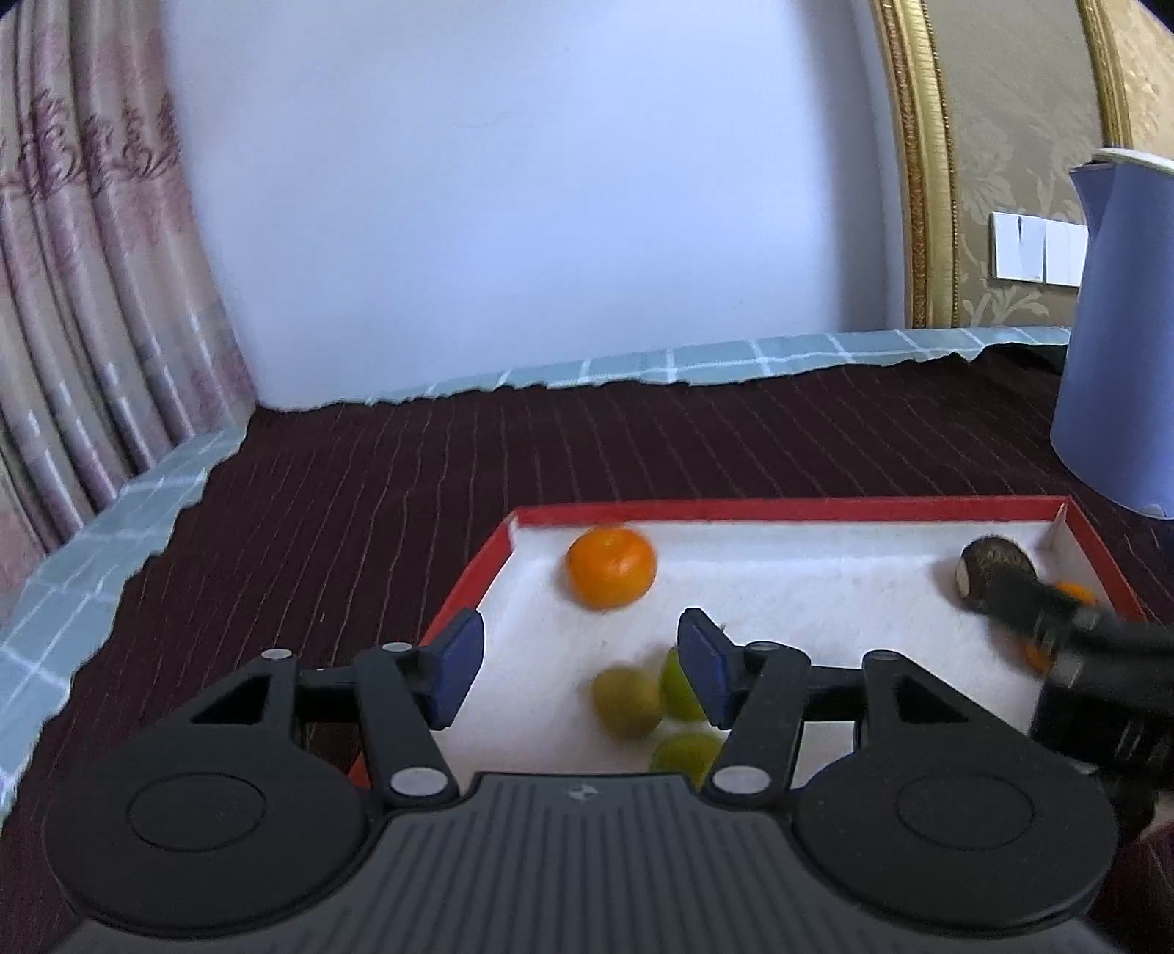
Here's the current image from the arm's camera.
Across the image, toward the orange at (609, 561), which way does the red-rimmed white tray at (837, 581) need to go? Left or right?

left

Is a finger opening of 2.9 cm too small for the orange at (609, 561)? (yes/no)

yes

